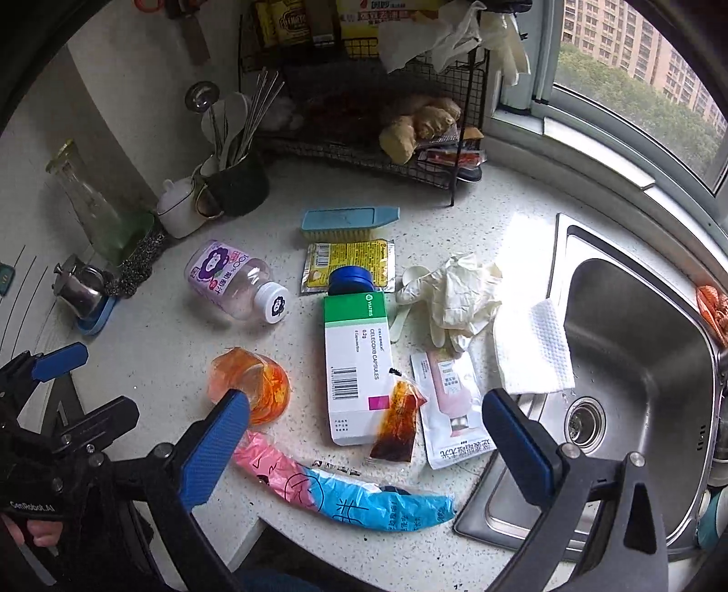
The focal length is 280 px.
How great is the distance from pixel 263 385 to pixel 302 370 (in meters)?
0.059

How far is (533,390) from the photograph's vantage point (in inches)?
7.77

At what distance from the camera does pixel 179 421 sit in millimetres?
238

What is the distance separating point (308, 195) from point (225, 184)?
121 mm

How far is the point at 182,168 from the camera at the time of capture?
0.362m

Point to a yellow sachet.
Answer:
(348,259)

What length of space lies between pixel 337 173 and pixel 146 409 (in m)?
0.424

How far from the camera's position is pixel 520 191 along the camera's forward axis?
334mm

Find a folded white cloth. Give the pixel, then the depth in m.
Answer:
(535, 351), 0.217 m

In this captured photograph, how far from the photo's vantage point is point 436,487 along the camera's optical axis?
19.1 cm

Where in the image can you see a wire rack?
[364, 114]

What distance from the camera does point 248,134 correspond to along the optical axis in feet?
0.928

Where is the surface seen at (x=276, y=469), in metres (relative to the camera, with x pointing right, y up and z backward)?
(-0.072, -0.127, -0.187)

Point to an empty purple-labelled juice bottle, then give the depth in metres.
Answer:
[235,283], 0.248 metres

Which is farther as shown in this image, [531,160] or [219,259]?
[531,160]

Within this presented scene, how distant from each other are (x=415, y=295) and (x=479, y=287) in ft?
0.191

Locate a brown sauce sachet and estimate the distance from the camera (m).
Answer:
(396,424), 0.204 m

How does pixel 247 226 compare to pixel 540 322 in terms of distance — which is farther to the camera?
pixel 247 226

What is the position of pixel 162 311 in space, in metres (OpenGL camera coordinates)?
(-0.284, -0.003, -0.308)

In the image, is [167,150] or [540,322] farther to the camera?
[167,150]

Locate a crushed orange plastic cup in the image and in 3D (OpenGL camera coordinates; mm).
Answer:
(255, 387), at (-86, -60, -196)

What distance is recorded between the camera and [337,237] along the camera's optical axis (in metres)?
0.310

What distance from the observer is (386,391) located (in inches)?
8.34
